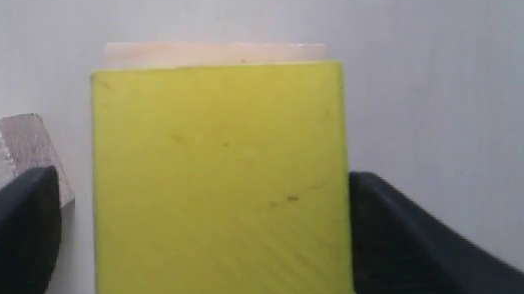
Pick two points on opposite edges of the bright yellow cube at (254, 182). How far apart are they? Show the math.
Actual size ≈ 5.8 cm
Edge pixels: (94, 186), (348, 180)
Size in the image = √((348 − 94)² + (186 − 180)²) = 254 px
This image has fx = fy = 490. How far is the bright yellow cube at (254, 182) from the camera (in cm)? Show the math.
Distance from the camera = focal length × actual size ÷ size in the image = 490 × 5.8 ÷ 254 = 11.2 cm
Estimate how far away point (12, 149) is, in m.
0.21
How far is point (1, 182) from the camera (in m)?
0.21
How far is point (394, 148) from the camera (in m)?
0.25
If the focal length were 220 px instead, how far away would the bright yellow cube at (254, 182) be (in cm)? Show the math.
Distance from the camera = focal length × actual size ÷ size in the image = 220 × 5.8 ÷ 254 = 5.0 cm
